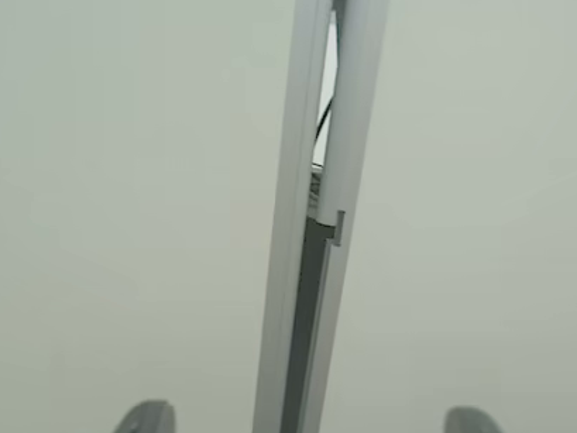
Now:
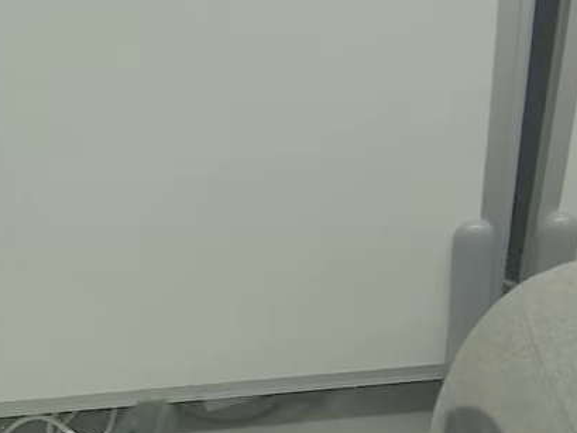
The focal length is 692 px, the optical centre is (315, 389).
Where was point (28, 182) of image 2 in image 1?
out of view
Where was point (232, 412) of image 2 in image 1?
out of view
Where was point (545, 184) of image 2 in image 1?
[304, 426]
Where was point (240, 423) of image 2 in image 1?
out of view
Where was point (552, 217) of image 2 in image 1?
out of view
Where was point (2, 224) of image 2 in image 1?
out of view
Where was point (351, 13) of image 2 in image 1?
[142, 280]
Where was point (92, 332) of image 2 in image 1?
out of view
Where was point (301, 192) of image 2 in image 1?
[87, 416]
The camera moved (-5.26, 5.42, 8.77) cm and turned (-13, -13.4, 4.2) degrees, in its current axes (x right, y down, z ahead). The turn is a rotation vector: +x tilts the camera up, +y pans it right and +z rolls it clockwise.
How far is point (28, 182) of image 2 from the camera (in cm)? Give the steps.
Match in image 1: out of view, so can't triangulate
Depth by eye ≈ 59.9 cm
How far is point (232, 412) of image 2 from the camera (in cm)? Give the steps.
Match in image 1: out of view, so can't triangulate
Depth by eye ≈ 82.1 cm
